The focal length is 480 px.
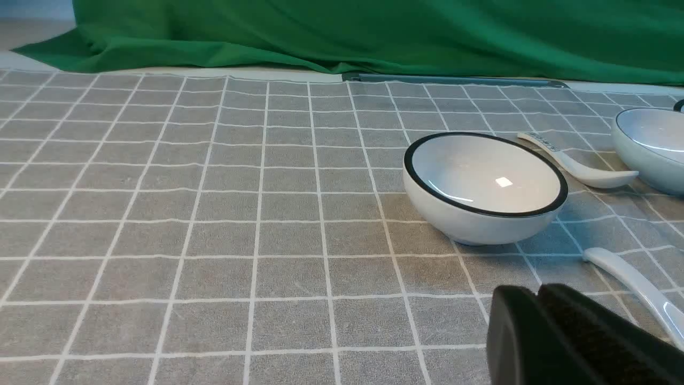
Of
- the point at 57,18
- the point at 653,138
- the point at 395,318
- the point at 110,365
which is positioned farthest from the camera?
the point at 57,18

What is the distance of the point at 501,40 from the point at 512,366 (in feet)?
1.946

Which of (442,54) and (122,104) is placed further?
(442,54)

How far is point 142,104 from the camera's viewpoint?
0.516 metres

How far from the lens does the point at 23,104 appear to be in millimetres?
496

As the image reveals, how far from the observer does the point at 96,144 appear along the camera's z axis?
444 mm

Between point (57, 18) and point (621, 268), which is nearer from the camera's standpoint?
point (621, 268)

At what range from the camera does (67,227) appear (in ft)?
1.138

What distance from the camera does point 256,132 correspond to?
48.2 cm

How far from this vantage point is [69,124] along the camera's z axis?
0.470 m

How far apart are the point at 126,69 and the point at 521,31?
494mm

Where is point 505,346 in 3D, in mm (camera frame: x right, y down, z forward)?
(35, 32, 103)

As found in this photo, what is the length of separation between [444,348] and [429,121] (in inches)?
11.87

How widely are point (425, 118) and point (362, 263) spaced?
249mm

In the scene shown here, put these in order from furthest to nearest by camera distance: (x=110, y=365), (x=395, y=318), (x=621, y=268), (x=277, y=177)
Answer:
1. (x=277, y=177)
2. (x=621, y=268)
3. (x=395, y=318)
4. (x=110, y=365)

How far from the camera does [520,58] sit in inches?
24.80

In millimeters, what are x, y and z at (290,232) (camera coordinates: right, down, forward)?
(-39, 25, 359)

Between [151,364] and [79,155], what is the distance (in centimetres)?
24.5

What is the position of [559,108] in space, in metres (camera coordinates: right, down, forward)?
(0.257, -0.107, 0.577)

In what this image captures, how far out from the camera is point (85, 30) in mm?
574

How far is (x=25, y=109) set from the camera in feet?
1.599

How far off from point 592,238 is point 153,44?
1.687 feet

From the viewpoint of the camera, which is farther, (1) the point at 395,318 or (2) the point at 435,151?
(2) the point at 435,151
